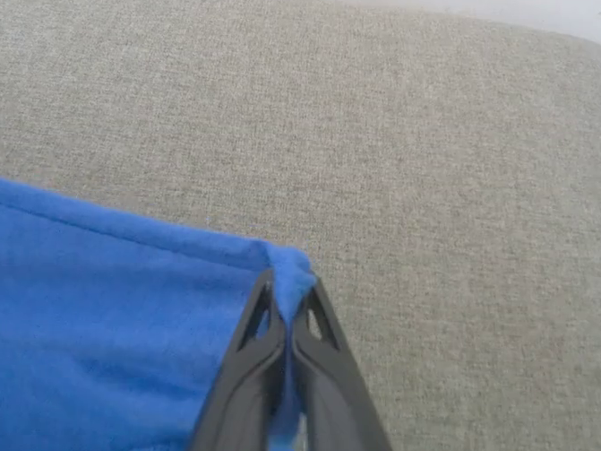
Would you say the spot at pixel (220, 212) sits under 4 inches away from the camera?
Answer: nope
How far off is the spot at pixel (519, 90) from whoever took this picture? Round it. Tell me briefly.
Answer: The spot at pixel (519, 90) sits about 11 inches away.
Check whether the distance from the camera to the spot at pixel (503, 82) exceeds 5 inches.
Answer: yep
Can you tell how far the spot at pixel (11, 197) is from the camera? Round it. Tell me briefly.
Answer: That's 7 inches.
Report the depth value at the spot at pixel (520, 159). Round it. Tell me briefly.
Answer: Estimated at 10 inches.
